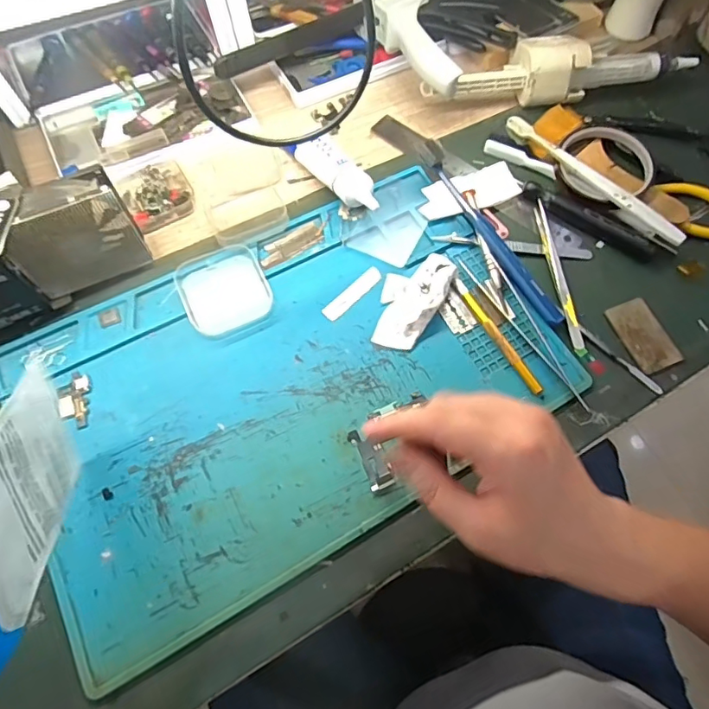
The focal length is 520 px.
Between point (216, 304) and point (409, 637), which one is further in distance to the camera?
point (409, 637)

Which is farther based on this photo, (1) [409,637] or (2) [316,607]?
(1) [409,637]

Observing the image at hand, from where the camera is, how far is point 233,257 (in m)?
0.428

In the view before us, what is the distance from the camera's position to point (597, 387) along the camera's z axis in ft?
1.247

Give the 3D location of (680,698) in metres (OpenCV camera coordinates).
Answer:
(0.335, 0.351, 0.525)

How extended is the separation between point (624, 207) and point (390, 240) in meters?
0.199

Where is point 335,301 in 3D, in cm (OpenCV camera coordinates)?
(-1.4, -4.3, 41.5)

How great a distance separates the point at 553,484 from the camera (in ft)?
0.807

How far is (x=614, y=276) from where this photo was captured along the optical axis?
42.0cm

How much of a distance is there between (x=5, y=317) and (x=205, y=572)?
23.6cm

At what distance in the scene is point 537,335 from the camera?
39.3 cm

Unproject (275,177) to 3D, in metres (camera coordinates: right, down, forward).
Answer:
(-0.070, -0.160, 0.469)

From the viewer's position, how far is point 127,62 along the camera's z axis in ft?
1.664

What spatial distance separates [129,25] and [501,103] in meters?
0.387

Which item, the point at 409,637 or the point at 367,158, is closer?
the point at 367,158

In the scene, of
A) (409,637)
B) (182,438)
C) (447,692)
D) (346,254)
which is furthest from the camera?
(409,637)

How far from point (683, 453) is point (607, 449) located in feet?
2.937

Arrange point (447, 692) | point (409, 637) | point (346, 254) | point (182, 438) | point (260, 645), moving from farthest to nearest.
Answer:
point (409, 637) → point (447, 692) → point (346, 254) → point (182, 438) → point (260, 645)

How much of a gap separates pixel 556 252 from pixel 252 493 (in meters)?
0.303

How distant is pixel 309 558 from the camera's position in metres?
0.345

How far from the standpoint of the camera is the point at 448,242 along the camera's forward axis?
0.430 metres

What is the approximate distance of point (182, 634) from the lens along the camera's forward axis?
33.3 cm

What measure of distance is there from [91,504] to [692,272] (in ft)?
1.606
